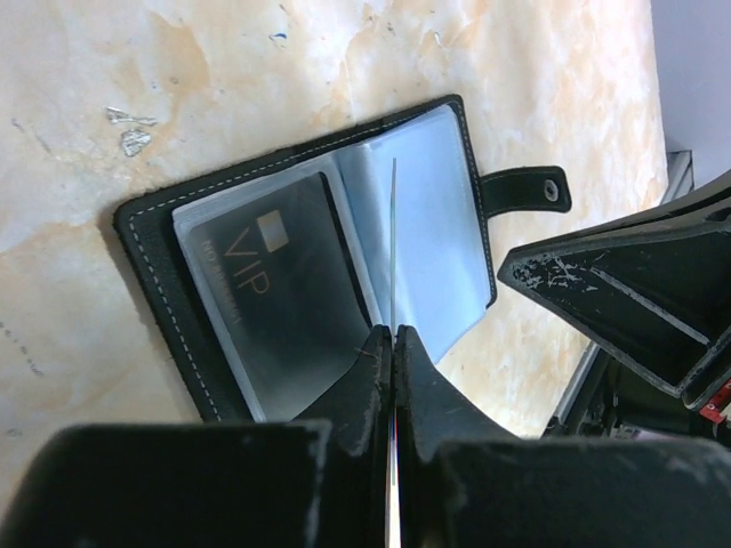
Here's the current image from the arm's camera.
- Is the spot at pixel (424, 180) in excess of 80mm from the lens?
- yep
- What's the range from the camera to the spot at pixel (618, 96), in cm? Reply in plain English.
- The spot at pixel (618, 96) is at a depth of 37.0cm.
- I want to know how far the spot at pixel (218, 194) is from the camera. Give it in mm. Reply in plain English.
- The distance from the camera to the spot at pixel (218, 194) is 137mm.
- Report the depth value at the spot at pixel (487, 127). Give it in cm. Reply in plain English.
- The distance from the camera to the spot at pixel (487, 127) is 24.3cm.
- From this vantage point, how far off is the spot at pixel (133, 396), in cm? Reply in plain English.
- The estimated depth of the spot at pixel (133, 396) from the camera is 13.3cm.
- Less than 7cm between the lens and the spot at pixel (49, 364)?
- nope
